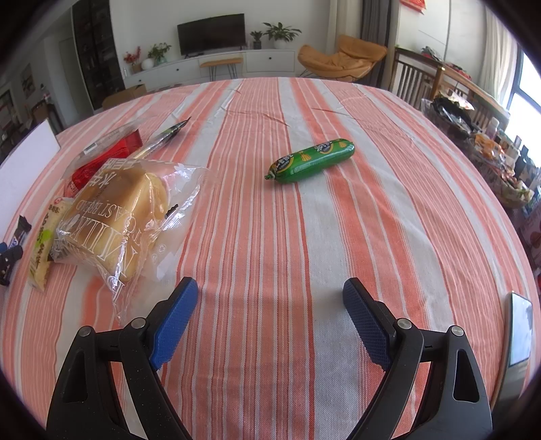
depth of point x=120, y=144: 18.7cm
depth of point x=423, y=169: 18.9cm
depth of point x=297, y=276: 12.1cm
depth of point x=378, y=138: 22.5cm
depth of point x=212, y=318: 10.6cm
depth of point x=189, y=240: 13.8cm
